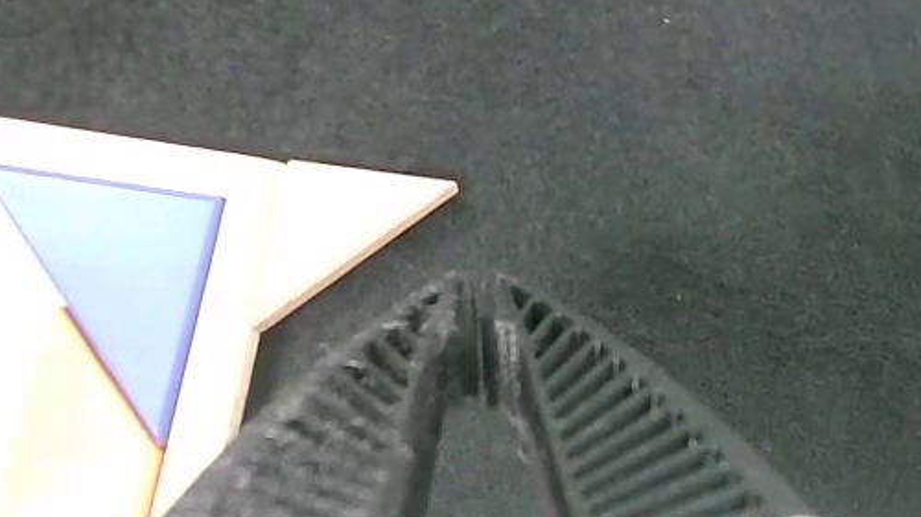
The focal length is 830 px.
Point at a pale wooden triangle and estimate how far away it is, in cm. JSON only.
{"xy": [350, 221], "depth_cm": 17.1}
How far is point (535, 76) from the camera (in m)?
0.192
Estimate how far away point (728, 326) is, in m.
0.181
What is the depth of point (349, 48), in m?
0.189
